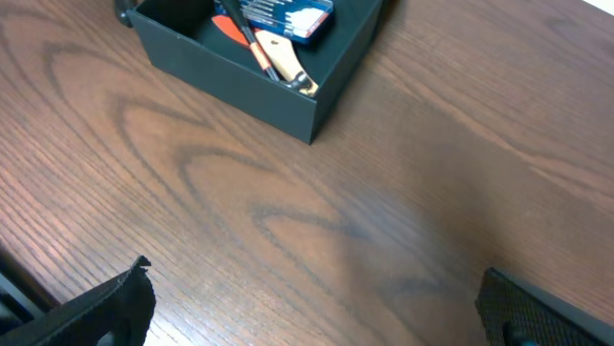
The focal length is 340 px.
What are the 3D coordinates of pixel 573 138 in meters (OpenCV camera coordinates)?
(0.323, -0.042, 0.403)

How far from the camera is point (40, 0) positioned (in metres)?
0.412

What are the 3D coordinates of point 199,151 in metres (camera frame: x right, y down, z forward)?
(-0.109, -0.022, 0.350)

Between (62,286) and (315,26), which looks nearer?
(62,286)

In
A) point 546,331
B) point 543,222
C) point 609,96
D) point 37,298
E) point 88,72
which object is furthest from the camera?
point 609,96

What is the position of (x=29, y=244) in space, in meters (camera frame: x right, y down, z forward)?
(-0.241, 0.062, 0.299)

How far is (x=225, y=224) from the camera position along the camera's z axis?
12.66 inches

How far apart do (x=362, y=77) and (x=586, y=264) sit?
1.012 ft

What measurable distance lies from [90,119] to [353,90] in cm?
28.5

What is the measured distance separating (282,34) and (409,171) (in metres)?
0.213

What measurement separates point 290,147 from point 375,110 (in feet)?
0.364

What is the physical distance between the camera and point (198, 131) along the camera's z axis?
0.359 meters

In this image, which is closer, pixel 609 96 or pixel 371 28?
pixel 371 28

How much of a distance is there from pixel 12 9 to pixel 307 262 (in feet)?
1.475

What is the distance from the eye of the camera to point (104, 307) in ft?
0.249

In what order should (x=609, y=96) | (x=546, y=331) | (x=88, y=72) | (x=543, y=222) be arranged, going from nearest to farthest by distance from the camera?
(x=546, y=331) → (x=543, y=222) → (x=88, y=72) → (x=609, y=96)

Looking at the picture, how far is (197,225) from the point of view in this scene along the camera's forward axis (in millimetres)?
319

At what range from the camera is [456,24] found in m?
0.467

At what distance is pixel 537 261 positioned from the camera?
0.334 m

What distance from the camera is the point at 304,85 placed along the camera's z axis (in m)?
0.357

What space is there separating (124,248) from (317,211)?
178mm

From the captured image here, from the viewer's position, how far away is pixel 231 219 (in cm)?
32.4

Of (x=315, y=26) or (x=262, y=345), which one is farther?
(x=315, y=26)
